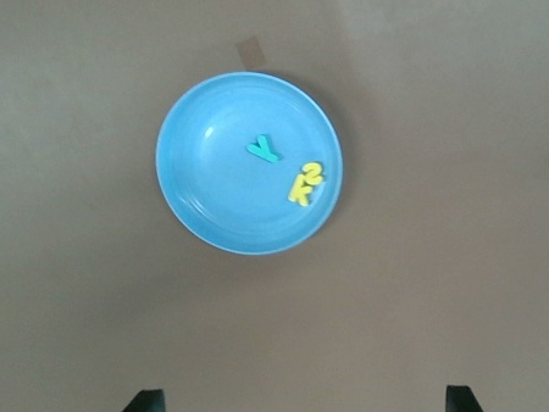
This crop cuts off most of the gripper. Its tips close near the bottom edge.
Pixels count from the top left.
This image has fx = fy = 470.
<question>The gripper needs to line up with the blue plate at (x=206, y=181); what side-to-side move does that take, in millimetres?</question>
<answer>137 mm to the left.</answer>
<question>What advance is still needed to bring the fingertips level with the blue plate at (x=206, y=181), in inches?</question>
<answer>About 15 in.</answer>
